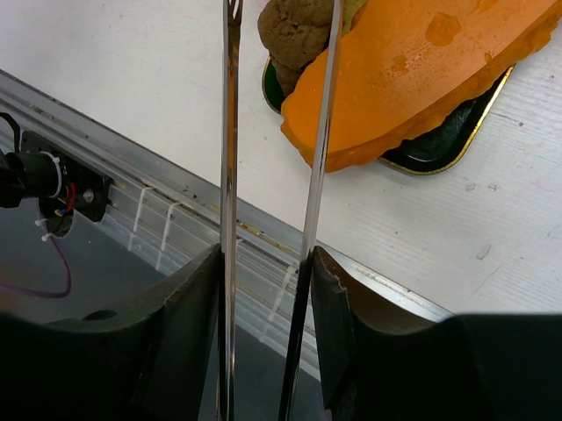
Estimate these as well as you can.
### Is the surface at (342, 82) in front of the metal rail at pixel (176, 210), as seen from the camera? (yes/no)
yes

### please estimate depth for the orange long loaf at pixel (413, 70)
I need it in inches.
I'd estimate 8.6 in.

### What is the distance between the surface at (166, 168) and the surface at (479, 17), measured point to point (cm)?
About 34.2 cm apart.

